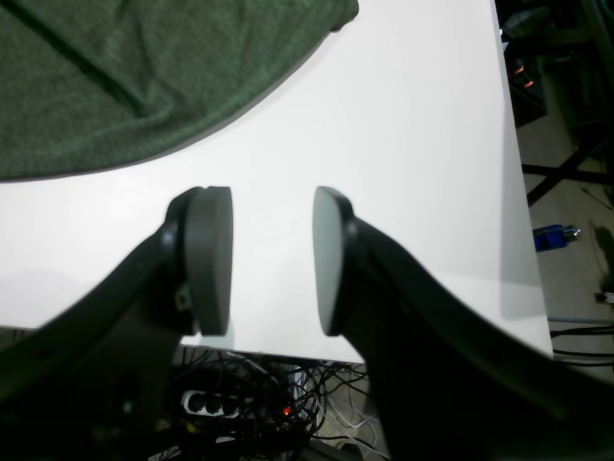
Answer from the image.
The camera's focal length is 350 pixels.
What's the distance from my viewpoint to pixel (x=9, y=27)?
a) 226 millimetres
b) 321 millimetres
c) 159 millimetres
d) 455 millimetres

c

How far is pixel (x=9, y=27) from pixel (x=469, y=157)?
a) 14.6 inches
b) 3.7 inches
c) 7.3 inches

a

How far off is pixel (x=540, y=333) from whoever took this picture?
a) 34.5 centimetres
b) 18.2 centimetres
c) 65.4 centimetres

a

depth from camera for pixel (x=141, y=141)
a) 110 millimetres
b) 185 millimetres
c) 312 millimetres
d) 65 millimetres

b

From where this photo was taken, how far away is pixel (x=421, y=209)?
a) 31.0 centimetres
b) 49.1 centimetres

a

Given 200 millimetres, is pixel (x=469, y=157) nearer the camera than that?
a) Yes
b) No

b

